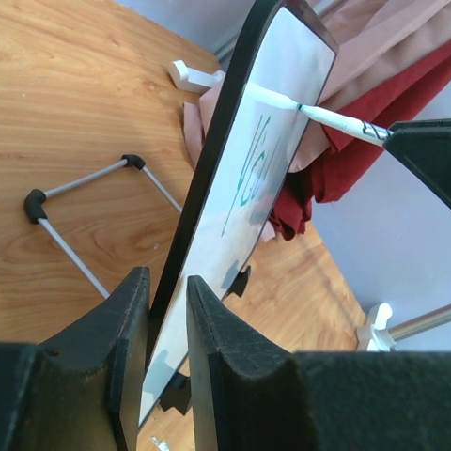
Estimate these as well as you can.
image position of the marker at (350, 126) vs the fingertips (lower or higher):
Higher
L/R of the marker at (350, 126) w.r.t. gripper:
Right
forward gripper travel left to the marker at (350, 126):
12.3 cm
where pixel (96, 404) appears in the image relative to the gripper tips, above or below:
Below
